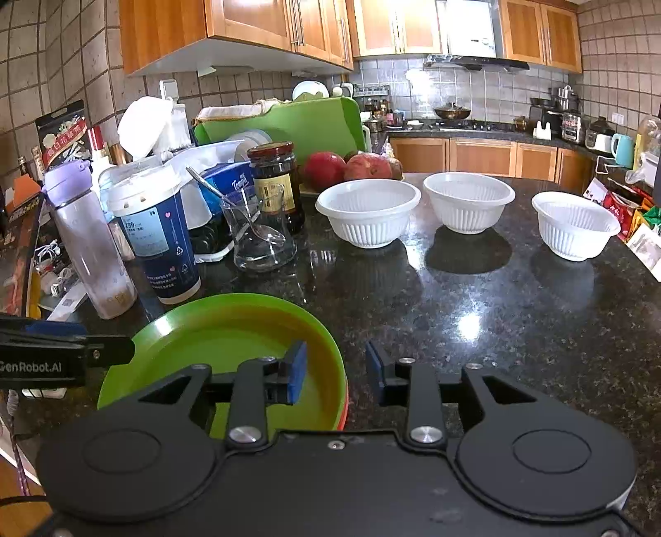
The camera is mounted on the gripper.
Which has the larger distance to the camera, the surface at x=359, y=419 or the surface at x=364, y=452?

the surface at x=359, y=419

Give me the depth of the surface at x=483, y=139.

207.8 cm

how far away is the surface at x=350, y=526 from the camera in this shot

3.4 cm

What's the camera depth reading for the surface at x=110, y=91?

58.3 cm

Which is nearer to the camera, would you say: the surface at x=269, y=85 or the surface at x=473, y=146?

the surface at x=269, y=85

